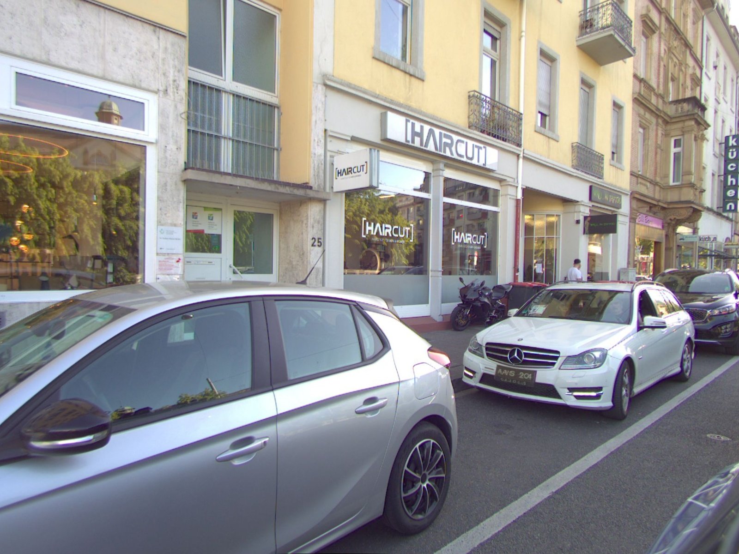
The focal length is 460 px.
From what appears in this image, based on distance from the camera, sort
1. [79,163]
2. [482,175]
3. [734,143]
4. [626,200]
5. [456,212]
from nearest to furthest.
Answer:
1. [79,163]
2. [482,175]
3. [456,212]
4. [626,200]
5. [734,143]

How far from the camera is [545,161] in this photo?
13555mm

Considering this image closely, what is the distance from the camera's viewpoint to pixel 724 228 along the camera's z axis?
3206 cm

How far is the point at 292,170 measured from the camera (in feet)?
26.0

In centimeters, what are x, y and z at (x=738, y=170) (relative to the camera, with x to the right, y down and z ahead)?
(2295, -644, 3055)

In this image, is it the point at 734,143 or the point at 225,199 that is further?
the point at 734,143

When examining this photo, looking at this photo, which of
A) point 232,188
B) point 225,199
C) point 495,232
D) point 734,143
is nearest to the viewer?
point 232,188

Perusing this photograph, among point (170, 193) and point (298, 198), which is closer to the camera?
point (170, 193)

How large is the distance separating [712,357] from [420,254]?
18.5ft

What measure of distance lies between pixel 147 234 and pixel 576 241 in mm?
14026

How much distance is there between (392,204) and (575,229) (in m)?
6.13

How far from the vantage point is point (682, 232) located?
23991 millimetres

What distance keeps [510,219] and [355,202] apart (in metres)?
5.27

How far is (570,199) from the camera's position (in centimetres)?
1591

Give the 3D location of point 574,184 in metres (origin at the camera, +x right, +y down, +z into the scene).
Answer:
(6.45, -2.84, 15.09)

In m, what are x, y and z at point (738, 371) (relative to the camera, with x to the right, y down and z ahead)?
(5.63, 1.40, 7.52)

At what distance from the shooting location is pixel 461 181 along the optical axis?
11.3 meters

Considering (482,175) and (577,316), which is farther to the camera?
(482,175)

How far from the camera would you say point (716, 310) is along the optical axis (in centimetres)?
925

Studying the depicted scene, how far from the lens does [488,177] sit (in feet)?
39.1

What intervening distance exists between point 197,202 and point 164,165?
130cm

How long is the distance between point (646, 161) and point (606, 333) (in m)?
18.8

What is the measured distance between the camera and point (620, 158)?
18.3 metres
